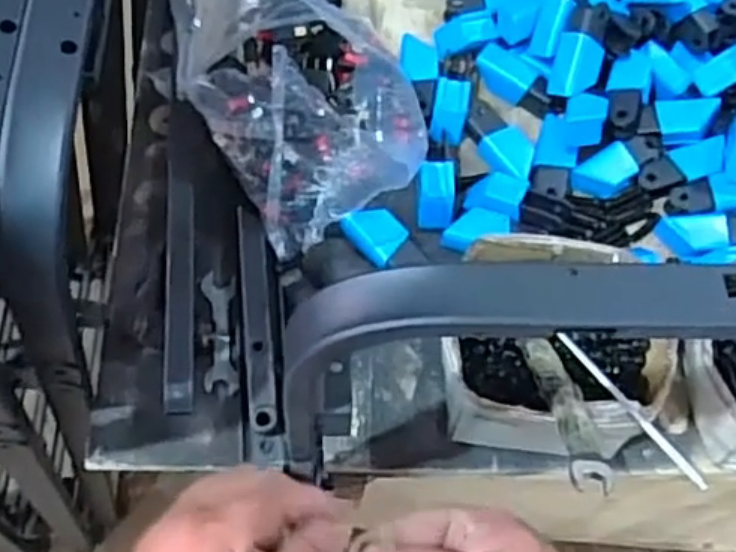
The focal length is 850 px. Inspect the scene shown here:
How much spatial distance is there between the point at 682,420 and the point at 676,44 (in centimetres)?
33.3

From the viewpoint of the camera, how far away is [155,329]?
64.1 cm

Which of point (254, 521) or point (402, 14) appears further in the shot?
point (402, 14)

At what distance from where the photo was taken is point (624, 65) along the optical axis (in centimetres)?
72.9

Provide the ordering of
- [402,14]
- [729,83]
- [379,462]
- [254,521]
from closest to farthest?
1. [254,521]
2. [379,462]
3. [729,83]
4. [402,14]

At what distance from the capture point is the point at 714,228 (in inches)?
27.46

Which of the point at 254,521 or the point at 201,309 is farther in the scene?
the point at 201,309

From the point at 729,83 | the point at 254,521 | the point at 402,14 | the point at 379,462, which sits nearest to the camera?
the point at 254,521

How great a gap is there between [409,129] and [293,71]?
0.362 feet

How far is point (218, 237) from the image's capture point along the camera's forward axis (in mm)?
678

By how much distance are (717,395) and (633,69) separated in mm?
290

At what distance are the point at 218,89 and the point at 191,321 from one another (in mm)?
188

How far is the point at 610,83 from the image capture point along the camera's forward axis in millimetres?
722

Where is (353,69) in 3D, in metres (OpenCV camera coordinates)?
(-0.013, -0.175, 0.715)

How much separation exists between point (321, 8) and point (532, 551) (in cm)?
40.9

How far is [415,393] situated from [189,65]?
0.321m

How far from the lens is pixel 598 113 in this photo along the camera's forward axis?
702mm

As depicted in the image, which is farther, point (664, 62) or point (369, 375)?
point (664, 62)

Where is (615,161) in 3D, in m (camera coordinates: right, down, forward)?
(0.208, -0.097, 0.713)

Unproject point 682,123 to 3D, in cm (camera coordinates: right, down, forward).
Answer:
(26.7, -12.9, 71.6)

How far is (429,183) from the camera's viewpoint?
2.246ft

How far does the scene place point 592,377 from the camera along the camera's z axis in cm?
59.8

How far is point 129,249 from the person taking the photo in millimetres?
689
